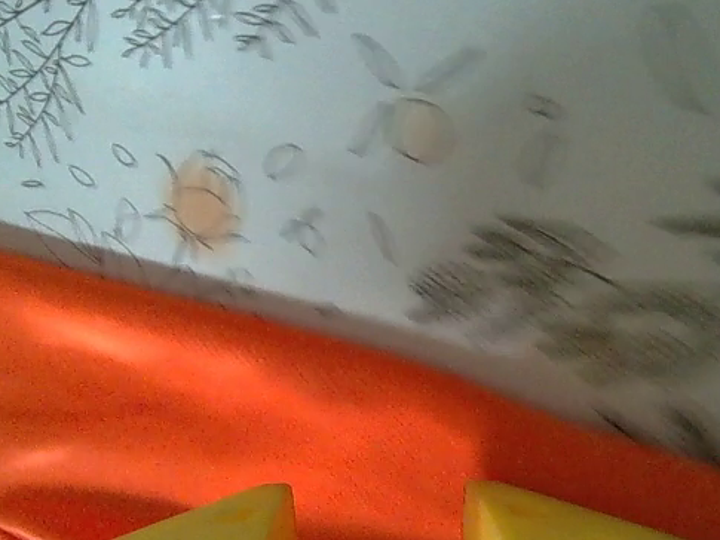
the surface at (285, 230) camera distance (millimetres): 105
distant one of the surface at (5, 34), the surface at (554, 60): surface at (5, 34)
distance the surface at (306, 101) to the surface at (57, 215) (millimetres): 77
depth of the surface at (306, 101) (millimetres): 94
real distance the surface at (5, 34) to the surface at (596, 322) (millimetres): 129
